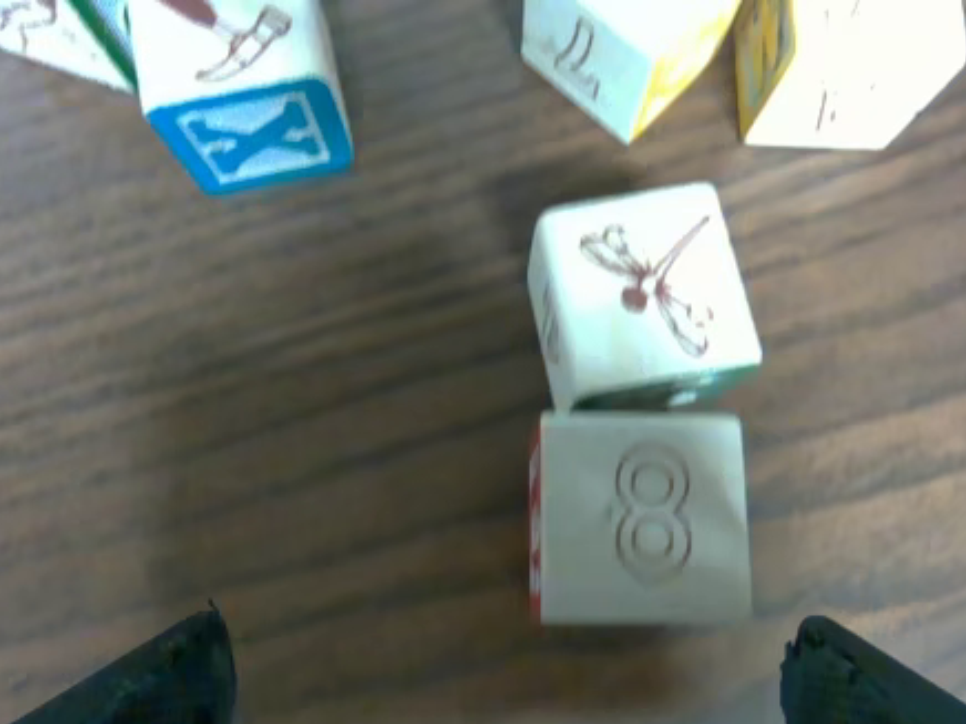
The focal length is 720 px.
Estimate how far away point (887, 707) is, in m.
0.07
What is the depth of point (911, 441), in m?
0.14
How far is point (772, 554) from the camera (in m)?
0.13
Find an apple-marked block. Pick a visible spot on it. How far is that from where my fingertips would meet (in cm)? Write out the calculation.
Where the fingertips would meet: at (502, 655), depth ≈ 9.5 cm
Apple-marked block: at (235, 74), depth ≈ 11.8 cm
Ahead = object depth − fingertip depth = 11.8 − 9.5 = 2.3 cm
Right of the fingertips ≈ -4.4 cm
Down from the fingertips ≈ -8.8 cm
Straight-line distance = √(ahead² + right² + down²) = √(2.3² + (-4.4)² + (-8.8)²) = 10.1 cm
